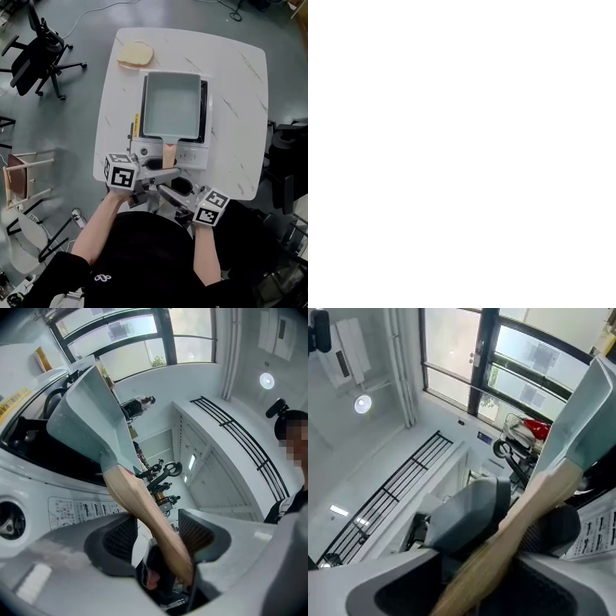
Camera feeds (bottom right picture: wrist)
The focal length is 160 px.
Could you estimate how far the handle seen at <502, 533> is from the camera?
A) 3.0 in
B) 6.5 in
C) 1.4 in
A)
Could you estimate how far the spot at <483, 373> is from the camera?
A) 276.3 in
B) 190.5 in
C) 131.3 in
C)
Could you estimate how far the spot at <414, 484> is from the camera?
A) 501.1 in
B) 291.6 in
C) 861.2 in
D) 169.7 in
D)
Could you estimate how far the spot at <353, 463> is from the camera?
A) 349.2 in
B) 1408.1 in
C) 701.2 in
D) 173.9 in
D)
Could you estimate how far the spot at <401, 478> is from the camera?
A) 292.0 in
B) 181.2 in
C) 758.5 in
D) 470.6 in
B)
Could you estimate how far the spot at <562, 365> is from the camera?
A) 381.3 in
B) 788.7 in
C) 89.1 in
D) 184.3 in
C)
